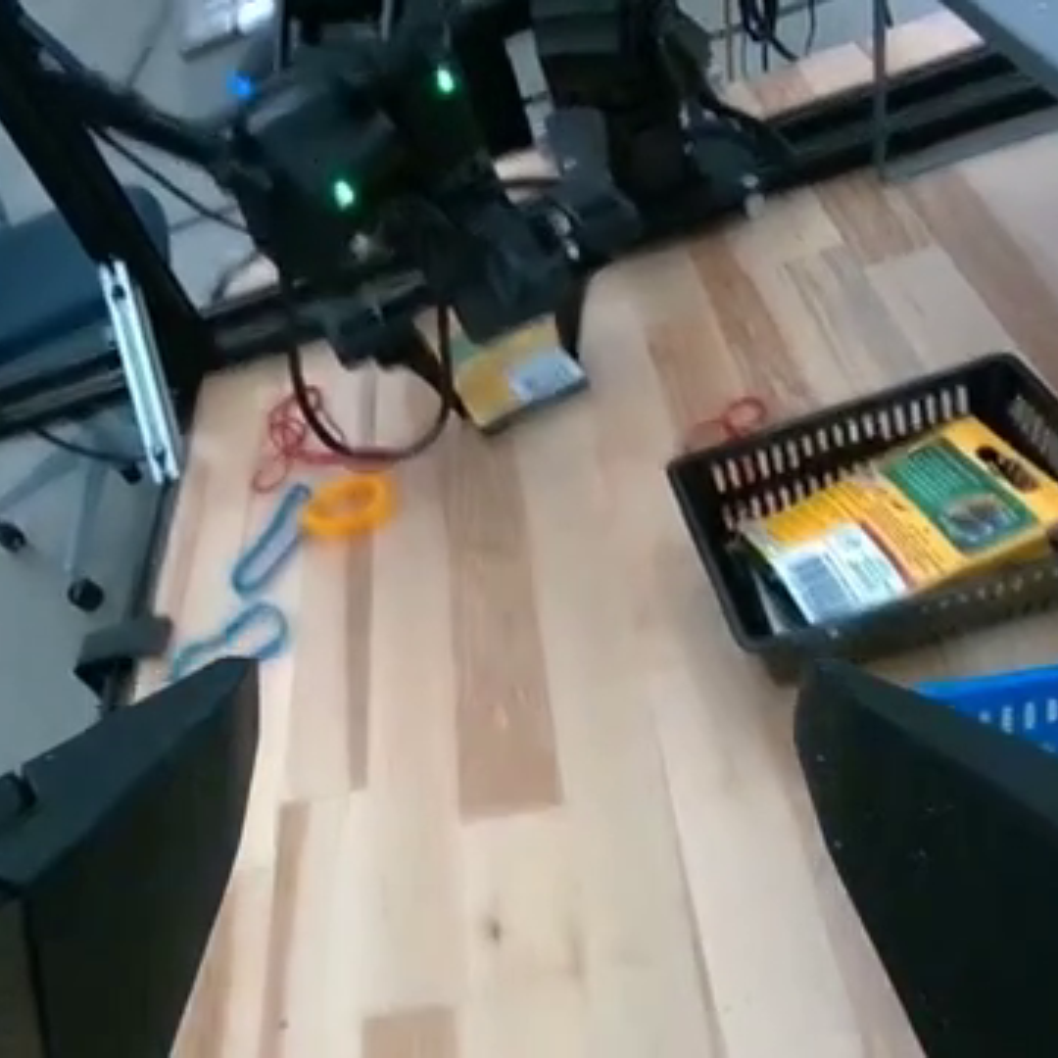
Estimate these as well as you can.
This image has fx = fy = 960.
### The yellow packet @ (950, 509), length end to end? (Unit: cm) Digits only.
11.7

